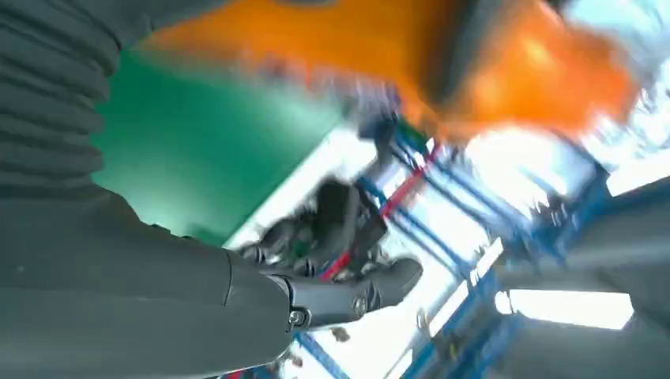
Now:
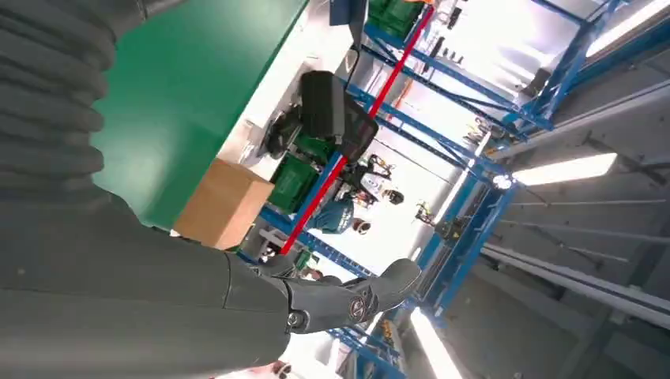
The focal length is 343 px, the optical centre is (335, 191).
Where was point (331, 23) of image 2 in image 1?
[360, 135]
